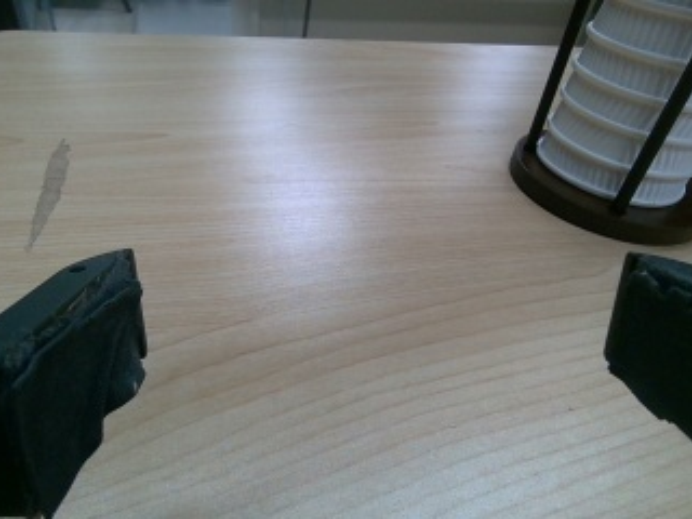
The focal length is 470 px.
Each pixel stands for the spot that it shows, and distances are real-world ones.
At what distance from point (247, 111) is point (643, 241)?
0.771ft

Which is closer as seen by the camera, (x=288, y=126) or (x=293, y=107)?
(x=288, y=126)

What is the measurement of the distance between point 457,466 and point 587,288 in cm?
11.1

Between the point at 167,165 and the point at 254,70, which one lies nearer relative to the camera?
the point at 167,165

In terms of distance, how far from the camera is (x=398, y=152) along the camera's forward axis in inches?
11.07

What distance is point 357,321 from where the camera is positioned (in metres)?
0.172

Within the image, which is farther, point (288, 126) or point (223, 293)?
point (288, 126)

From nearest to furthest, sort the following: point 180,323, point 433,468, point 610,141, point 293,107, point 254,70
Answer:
point 433,468 → point 180,323 → point 610,141 → point 293,107 → point 254,70

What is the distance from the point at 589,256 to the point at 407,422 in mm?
136

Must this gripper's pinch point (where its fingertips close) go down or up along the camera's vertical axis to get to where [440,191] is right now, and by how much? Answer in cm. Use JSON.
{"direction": "up", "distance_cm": 3.8}

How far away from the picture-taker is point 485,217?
9.36 inches

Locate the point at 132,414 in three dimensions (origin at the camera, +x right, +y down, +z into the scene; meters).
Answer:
(-0.061, 0.044, 0.132)

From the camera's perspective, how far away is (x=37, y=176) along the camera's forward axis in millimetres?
215

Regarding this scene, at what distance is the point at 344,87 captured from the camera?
0.352 meters

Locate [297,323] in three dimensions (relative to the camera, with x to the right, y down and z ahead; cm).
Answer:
(-1.8, 2.3, 16.7)

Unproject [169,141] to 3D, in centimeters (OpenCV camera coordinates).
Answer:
(-9.8, -6.5, 25.6)

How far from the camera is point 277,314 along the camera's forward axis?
0.169m

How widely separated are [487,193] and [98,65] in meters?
0.282

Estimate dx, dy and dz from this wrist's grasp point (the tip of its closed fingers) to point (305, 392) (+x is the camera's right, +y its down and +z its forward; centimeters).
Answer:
(-1.8, 3.9, 3.4)

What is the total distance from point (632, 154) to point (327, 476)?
205mm

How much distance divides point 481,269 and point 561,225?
0.214ft

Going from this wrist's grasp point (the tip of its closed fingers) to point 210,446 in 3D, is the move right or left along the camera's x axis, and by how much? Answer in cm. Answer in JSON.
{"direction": "left", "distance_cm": 4.3}

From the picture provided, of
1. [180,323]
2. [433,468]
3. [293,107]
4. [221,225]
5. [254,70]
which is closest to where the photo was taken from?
[433,468]

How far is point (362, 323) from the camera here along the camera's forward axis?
0.171m

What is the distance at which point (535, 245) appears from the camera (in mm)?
225

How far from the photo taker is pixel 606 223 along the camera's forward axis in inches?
9.27

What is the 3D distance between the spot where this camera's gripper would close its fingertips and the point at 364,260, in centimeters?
8.7
